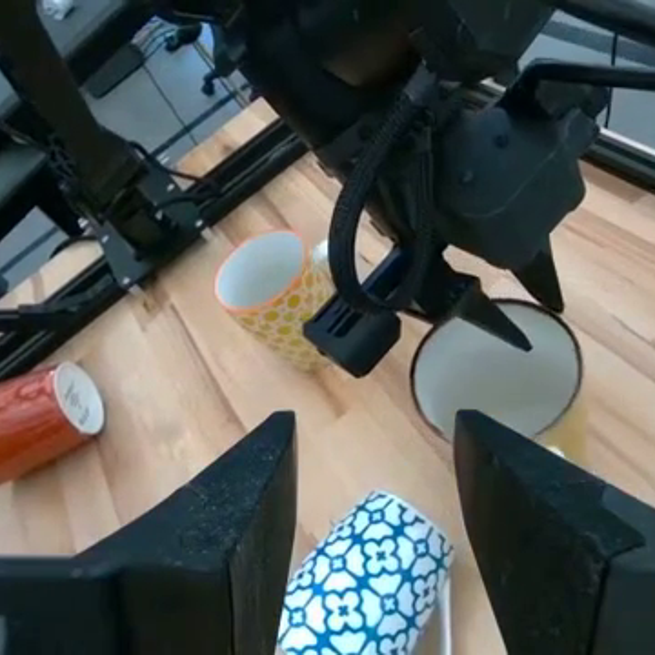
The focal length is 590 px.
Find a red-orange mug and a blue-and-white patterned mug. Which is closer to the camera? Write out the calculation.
Red-orange mug: at (22, 421), depth ≈ 54.4 cm
Blue-and-white patterned mug: at (370, 583), depth ≈ 32.2 cm
Compare the depths: 32.2 < 54.4
Closer to the camera: blue-and-white patterned mug
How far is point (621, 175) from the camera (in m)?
0.503
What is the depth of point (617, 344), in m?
0.422
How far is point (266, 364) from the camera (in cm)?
54.9
